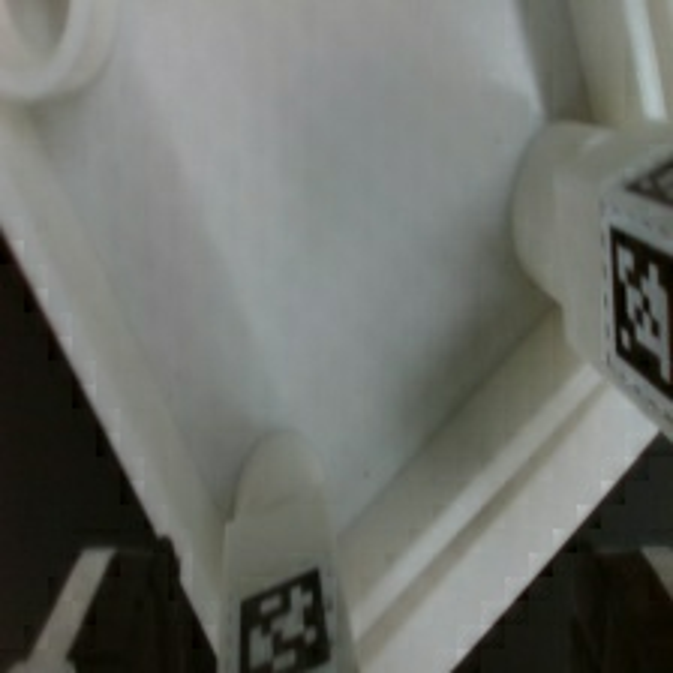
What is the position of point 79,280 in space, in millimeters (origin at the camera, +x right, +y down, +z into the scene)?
(-73, -8, 134)

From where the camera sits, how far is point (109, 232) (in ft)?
0.48

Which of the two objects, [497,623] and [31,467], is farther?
[497,623]

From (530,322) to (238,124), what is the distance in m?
0.11

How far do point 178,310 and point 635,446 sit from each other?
0.15m

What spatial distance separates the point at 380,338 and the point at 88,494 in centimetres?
10.3

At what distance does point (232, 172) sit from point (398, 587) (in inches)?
3.59

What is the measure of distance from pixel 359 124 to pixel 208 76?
4.7 centimetres

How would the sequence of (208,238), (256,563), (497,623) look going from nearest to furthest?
(256,563) → (208,238) → (497,623)

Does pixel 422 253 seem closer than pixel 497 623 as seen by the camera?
Yes

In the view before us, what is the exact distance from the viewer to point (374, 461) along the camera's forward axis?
174 millimetres

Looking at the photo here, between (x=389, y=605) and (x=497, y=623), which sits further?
(x=497, y=623)

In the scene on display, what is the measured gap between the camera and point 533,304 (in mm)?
174

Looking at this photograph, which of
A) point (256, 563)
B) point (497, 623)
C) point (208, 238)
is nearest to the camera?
point (256, 563)

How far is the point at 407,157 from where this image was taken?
0.16 m

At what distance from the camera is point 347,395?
168 millimetres

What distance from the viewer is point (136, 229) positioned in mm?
147

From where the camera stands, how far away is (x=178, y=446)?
15.7 cm

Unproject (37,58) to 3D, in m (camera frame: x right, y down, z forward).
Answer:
(-0.086, -0.043, 0.134)

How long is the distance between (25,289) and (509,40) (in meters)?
0.16

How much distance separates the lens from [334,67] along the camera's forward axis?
0.487 ft

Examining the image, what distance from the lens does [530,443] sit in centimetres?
15.4

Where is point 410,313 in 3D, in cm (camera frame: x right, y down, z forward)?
(2.4, -0.3, 16.7)
